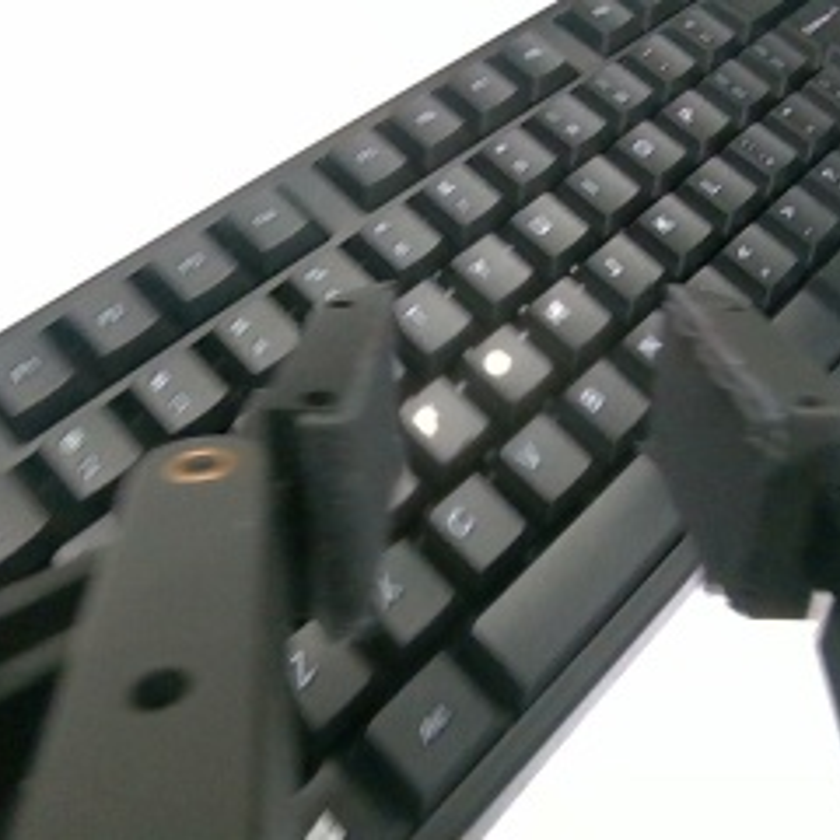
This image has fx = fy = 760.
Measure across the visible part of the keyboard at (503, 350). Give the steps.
Physical span ~ 12.7 cm
Opposite edges: (365, 121), (658, 607)
Apparent span = sqrt((658 - 365)**2 + (607 - 121)**2) = 567 px
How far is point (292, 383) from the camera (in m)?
0.09
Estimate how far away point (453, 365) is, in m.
0.16
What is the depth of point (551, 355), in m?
0.16
